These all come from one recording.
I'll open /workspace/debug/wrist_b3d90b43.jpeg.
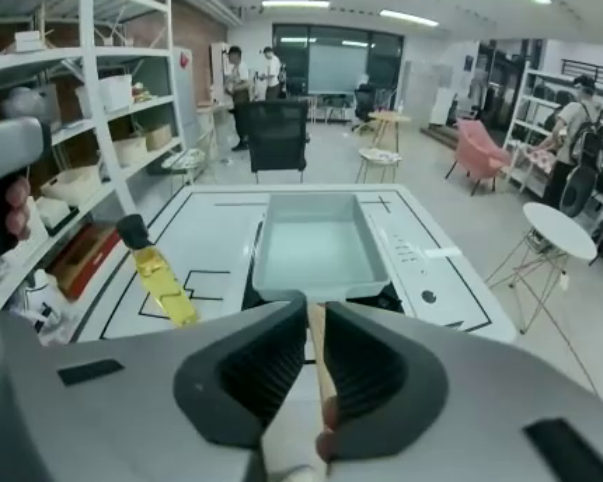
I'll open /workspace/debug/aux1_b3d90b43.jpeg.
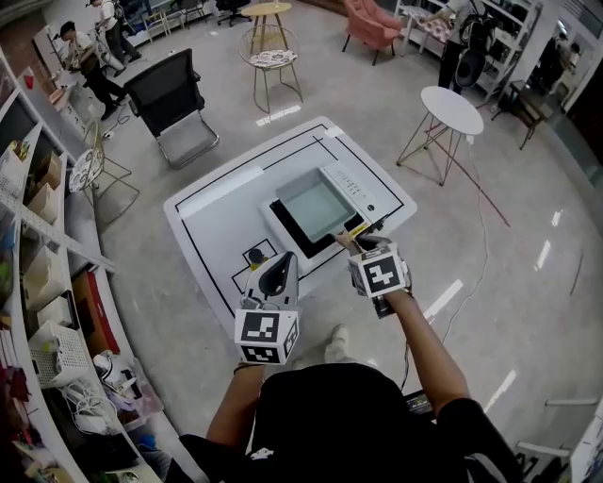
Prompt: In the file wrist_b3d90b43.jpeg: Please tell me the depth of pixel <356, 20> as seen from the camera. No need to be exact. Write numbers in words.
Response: Three hundred twenty-seven centimetres

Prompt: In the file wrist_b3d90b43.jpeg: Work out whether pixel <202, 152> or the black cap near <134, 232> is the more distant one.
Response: Pixel <202, 152>

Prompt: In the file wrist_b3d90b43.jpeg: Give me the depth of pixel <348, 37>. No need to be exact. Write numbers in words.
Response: Three hundred sixty-four centimetres

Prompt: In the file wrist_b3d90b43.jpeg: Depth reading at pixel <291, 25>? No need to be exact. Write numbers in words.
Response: Three hundred fifty-eight centimetres

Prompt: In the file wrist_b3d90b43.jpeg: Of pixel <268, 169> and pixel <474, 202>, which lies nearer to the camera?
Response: Pixel <268, 169>

